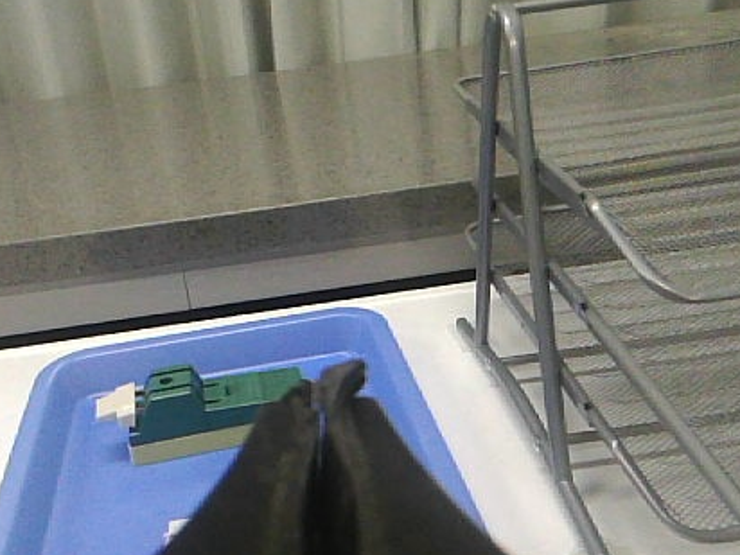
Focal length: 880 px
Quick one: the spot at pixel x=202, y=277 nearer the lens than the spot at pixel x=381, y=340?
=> no
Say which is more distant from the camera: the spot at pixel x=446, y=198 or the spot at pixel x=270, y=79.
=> the spot at pixel x=270, y=79
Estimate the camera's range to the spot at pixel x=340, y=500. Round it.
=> 10 cm
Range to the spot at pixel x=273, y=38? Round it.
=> 126 cm
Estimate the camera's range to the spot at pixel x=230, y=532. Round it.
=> 8 cm
